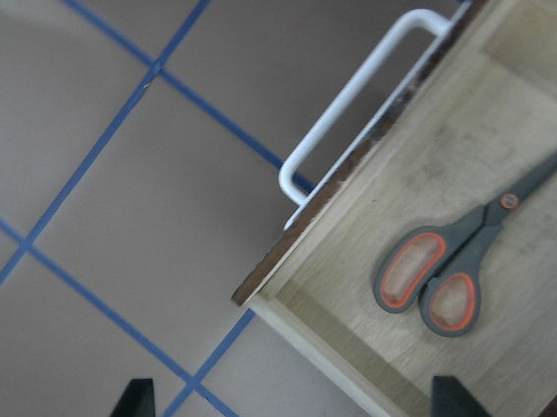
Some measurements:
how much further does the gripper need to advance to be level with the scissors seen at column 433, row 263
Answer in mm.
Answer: 181 millimetres.
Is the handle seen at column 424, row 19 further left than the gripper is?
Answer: No.
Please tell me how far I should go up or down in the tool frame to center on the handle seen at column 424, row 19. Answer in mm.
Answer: Up by 185 millimetres.
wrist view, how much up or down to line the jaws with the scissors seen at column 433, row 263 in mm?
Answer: Up by 10 millimetres.
